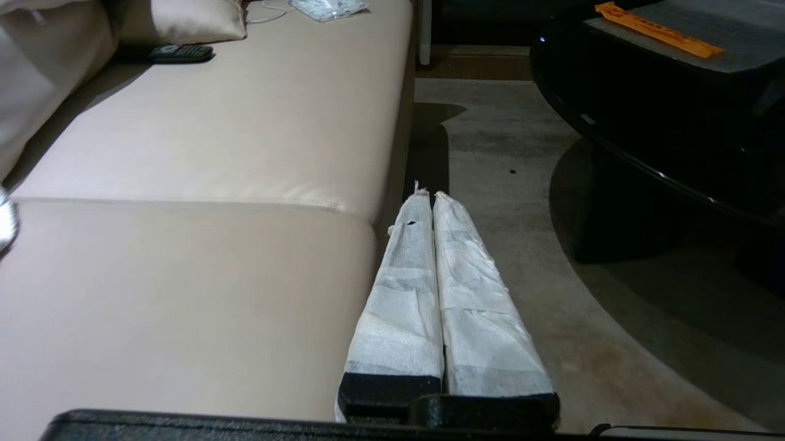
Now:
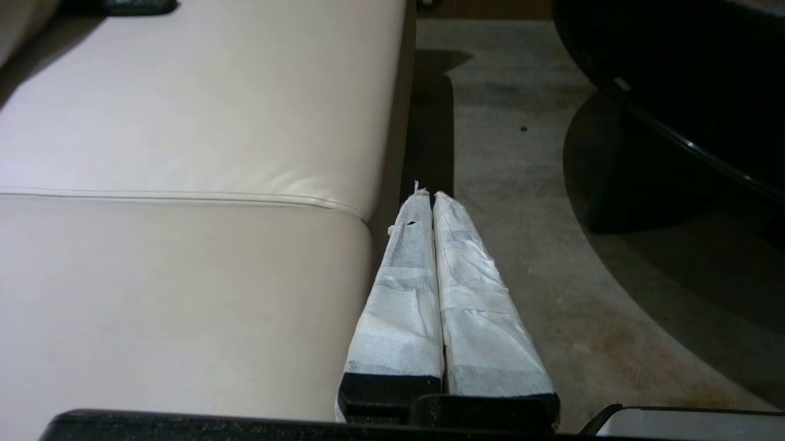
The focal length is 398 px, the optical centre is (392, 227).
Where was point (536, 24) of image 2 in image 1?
[522, 84]
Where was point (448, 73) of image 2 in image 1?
[443, 123]
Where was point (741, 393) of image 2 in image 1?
[724, 410]
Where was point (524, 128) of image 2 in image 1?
[513, 171]
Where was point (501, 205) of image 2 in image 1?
[493, 238]
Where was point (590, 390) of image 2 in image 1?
[580, 407]
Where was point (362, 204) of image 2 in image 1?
[368, 211]
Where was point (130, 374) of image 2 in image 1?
[171, 333]
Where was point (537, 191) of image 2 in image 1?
[526, 225]
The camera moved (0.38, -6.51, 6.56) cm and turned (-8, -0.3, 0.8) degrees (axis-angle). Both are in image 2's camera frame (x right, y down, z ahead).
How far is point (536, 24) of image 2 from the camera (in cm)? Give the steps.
Match in image 1: (522, 84)
Lens distortion: small
Corrected for the turn = (522, 84) rotated by (8, 0.3, -0.8) degrees = (530, 15)
Disparity in y = 15 - 24 = -9 px, too small to triangulate
Estimated depth ≈ 141.6 cm
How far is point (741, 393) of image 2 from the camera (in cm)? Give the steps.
Match in image 1: (724, 410)
Lens distortion: small
Corrected for the turn = (724, 410) rotated by (8, 0.3, -0.8) degrees = (713, 343)
Disparity in y = 343 - 393 = -50 px
Pixels from centre = 343 - 227 = 116 px
Depth = (focal length × move down - pixels from centre × move ahead) / disparity = (398 × (-6.51) - 116 × 6.56) / (-50) = (-2590.98 - 760.96) / (-50) = -3351.94 / (-50) = 67.0 cm
